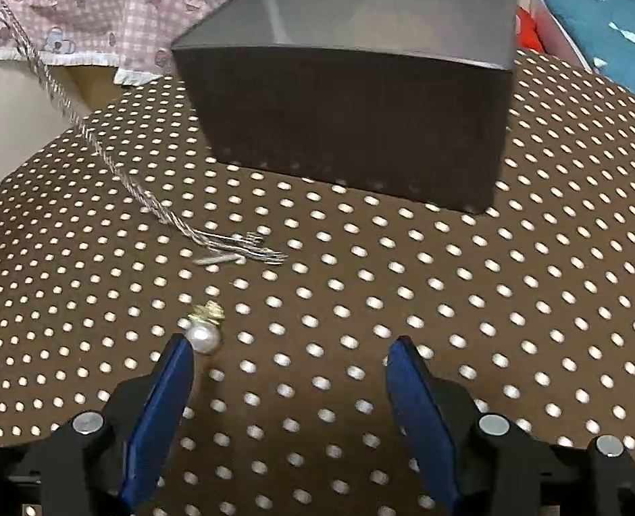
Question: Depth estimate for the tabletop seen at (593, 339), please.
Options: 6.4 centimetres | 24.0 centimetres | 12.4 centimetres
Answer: 12.4 centimetres

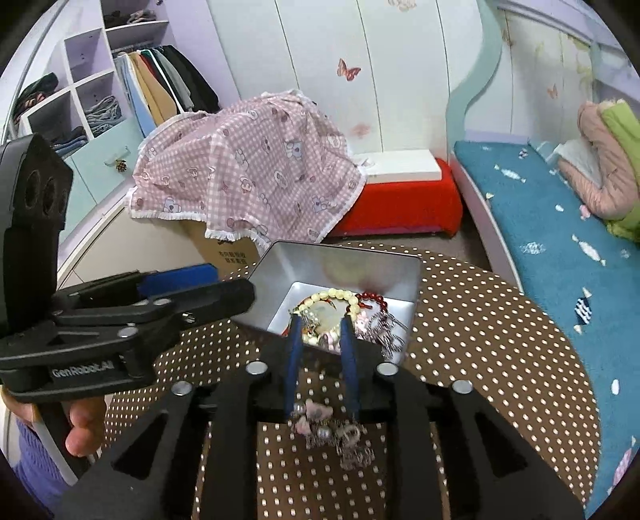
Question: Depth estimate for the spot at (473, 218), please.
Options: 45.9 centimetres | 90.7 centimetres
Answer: 90.7 centimetres

